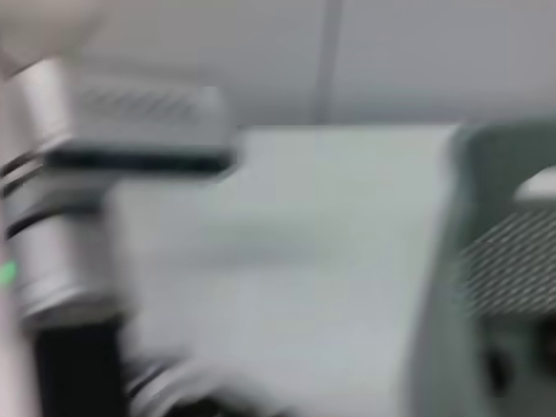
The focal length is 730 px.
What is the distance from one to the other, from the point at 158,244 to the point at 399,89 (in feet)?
0.995

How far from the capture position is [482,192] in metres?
0.455

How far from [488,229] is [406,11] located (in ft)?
0.978

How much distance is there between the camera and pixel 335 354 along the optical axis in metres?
0.540

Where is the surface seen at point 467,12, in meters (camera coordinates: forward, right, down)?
(0.702, 0.181, -0.187)

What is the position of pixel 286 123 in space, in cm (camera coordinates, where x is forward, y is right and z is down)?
(77.9, 0.9, -9.0)

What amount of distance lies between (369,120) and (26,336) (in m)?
0.528

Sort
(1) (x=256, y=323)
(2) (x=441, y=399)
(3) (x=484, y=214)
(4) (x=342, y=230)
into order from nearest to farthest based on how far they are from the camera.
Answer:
(2) (x=441, y=399) → (3) (x=484, y=214) → (1) (x=256, y=323) → (4) (x=342, y=230)

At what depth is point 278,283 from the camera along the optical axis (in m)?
0.592

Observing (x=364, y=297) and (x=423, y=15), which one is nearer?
(x=364, y=297)

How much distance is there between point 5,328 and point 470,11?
493mm

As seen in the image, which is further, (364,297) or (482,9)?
(482,9)

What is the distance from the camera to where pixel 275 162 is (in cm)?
71.4

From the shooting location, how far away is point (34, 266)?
31.9 cm

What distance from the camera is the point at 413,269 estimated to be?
0.610 meters

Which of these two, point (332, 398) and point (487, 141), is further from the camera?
point (332, 398)

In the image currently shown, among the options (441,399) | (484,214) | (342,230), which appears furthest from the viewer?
(342,230)

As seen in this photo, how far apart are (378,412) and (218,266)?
181mm

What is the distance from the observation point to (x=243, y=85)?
74.7cm

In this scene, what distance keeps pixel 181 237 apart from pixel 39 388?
0.325 meters

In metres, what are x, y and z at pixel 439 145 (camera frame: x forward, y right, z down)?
(0.749, 0.166, -0.065)

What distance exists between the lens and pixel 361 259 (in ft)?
2.022

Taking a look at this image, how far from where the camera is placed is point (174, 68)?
73.2 cm
